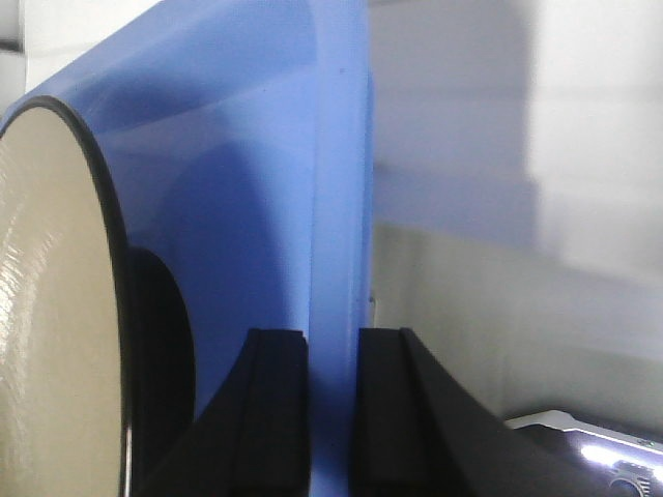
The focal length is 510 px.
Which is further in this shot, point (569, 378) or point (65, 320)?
point (569, 378)

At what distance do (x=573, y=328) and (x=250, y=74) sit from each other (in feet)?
2.80

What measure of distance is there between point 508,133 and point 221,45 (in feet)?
0.34

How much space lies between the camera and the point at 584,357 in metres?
0.86

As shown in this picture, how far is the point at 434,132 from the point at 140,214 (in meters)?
0.14

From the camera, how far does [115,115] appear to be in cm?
23.9

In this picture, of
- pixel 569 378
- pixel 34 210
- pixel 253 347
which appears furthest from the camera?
pixel 569 378

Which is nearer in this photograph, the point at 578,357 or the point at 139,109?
the point at 139,109

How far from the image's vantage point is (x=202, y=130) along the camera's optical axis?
8.12 inches

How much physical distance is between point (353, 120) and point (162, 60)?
118mm

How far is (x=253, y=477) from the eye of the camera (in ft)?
0.22

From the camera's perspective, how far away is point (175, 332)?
224 millimetres

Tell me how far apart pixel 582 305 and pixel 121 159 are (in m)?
0.83

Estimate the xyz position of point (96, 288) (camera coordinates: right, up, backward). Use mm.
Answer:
(-88, -21, -193)

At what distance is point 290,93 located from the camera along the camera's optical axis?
0.17 metres

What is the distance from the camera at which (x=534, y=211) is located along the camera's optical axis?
0.600ft

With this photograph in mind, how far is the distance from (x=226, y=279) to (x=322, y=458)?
11.1cm

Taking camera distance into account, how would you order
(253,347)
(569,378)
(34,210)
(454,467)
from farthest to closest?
(569,378) > (34,210) > (253,347) > (454,467)

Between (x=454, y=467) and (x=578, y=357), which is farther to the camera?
(x=578, y=357)

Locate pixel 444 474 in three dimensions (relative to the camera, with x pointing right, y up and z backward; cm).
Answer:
(1.5, -3.2, -6.8)

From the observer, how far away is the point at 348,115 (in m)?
0.11

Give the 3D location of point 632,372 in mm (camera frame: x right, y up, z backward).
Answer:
(491, -227, -844)

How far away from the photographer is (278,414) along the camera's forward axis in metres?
0.08
